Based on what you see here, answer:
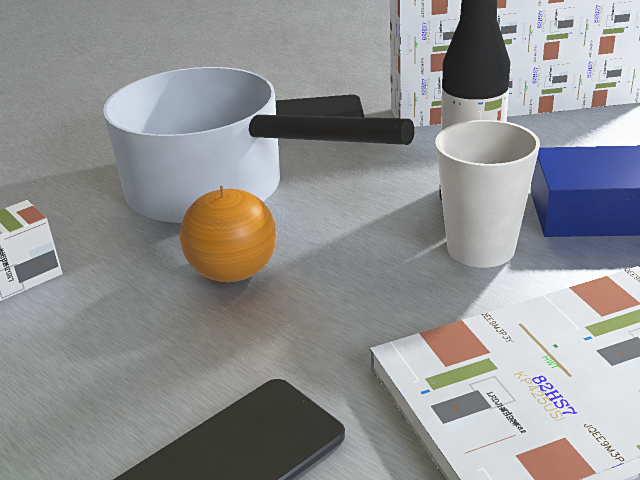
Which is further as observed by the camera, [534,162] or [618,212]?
[618,212]

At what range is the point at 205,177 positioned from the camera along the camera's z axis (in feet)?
2.518

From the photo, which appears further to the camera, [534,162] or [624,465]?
[534,162]

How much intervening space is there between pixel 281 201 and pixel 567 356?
347 mm

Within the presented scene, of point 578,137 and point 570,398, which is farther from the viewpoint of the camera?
point 578,137

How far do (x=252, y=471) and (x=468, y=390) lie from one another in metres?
0.154

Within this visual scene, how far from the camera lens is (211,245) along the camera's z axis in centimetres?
66.0

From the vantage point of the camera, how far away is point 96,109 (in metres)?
1.043

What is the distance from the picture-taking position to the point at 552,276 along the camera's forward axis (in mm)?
686

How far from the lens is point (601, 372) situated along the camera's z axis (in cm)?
55.7

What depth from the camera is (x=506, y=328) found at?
0.602 m

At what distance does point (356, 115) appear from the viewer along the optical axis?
961 mm

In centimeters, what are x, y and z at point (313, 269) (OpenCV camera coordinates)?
(-0.6, 2.6, 71.5)

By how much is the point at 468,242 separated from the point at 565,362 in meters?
0.155

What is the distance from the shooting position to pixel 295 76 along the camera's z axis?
1098 mm

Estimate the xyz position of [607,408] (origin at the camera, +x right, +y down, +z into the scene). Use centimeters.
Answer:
(18.7, 11.0, 52.9)

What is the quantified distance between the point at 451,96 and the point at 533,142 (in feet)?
0.313

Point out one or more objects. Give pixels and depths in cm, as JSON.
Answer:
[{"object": "pot", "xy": [219, 153], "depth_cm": 75.9}]
